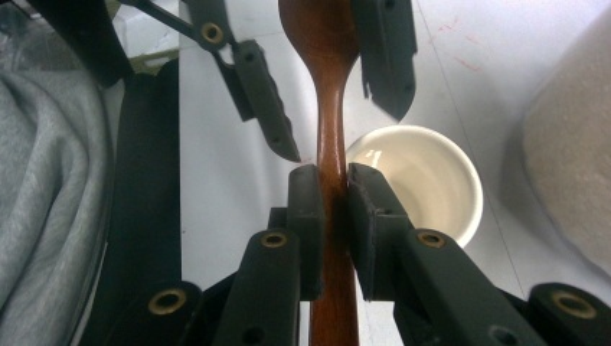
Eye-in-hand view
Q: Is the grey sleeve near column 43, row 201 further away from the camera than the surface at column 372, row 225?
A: yes
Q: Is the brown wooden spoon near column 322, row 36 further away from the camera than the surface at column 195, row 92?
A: no
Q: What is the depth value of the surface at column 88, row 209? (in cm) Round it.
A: 26 cm
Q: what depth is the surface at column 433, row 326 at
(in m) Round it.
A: 0.06 m
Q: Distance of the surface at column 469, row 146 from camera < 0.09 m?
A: no
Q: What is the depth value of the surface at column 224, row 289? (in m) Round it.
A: 0.07 m
